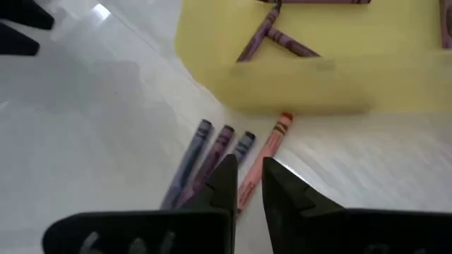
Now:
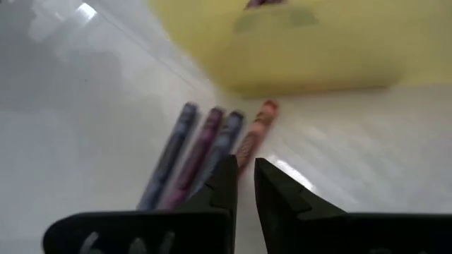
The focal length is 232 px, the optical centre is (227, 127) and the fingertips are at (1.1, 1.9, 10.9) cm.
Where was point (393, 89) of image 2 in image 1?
[371, 115]
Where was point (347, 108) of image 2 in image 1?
[335, 128]
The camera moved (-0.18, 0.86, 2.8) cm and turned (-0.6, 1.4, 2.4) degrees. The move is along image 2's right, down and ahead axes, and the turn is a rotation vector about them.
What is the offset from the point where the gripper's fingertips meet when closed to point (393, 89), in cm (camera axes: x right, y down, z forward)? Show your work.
In image 1: (371, 115)
Lens distortion: small
Without the rotation = (371, 115) rotated by (0.6, -1.4, -2.4) degrees = (363, 107)
Shift in x = 363 - 393 = -30 px
Pixels from centre = 363 - 227 = 136 px
Depth = (focal length * move right - pixels from centre * move ahead) / shift = (232 * (-0.18) - 136 * 2.8) / (-30) = (-41.76 - 380.8) / (-30) = -422.56 / (-30) = 14.1 cm
Right of the camera ~ 10.3 cm
Down from the camera ~ -2.3 cm
From the fingertips = (right, down, depth) - fingertips = (10.3, -2.3, 14.1) - (1.1, 1.9, 10.9) = (9.2, -4.2, 3.2) cm
Between the fingers? no
